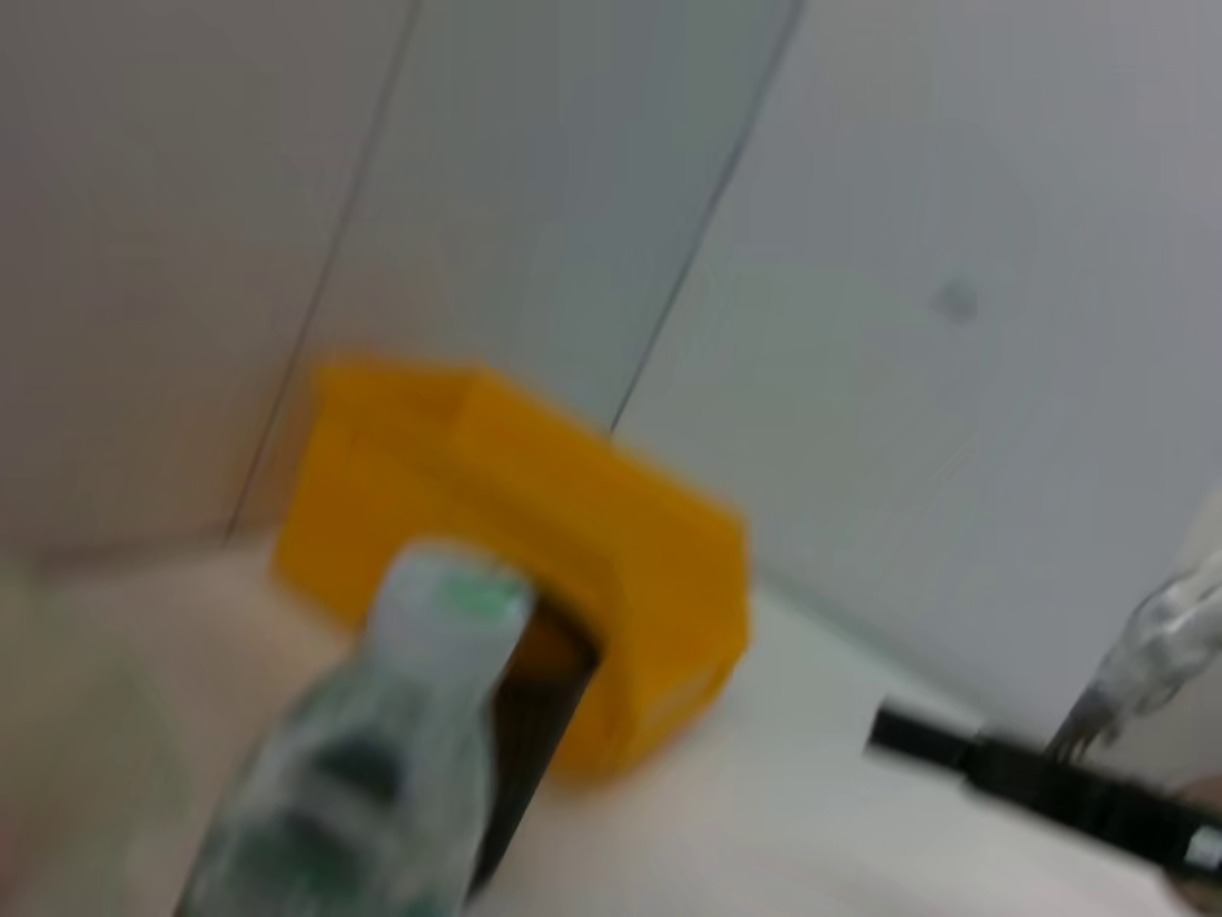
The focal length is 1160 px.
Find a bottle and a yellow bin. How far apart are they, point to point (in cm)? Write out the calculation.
Bottle: pixel (354, 816), depth ≈ 24.7 cm
Yellow bin: pixel (422, 453), depth ≈ 53.4 cm
Gap across the image ≈ 8.5 cm
Depth gap = 53.4 − 24.7 = 28.7 cm
Straight-line distance = √(gap across the image² + depth gap²) = √(8.5² + 28.7²) = 29.9 cm
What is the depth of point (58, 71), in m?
0.393
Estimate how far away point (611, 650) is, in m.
0.496
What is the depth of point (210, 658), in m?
0.460
